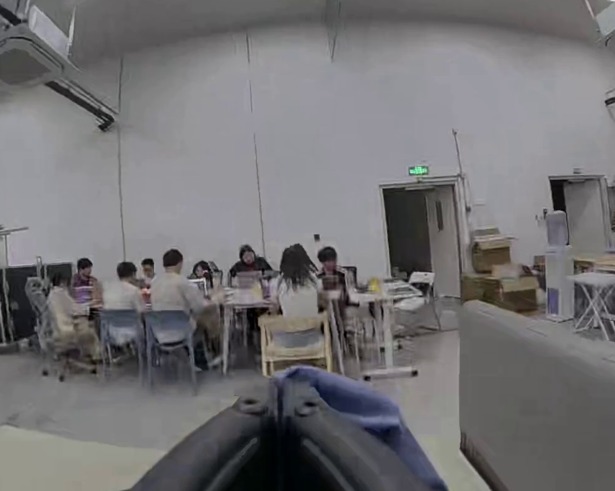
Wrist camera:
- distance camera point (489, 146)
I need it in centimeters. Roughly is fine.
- roughly 610 centimeters
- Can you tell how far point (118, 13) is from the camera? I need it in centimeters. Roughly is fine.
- roughly 462 centimeters
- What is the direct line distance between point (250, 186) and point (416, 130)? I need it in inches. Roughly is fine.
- roughly 125 inches
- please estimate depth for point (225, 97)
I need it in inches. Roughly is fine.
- roughly 234 inches
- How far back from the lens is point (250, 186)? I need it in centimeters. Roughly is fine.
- roughly 594 centimeters
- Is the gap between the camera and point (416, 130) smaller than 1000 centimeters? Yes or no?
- yes
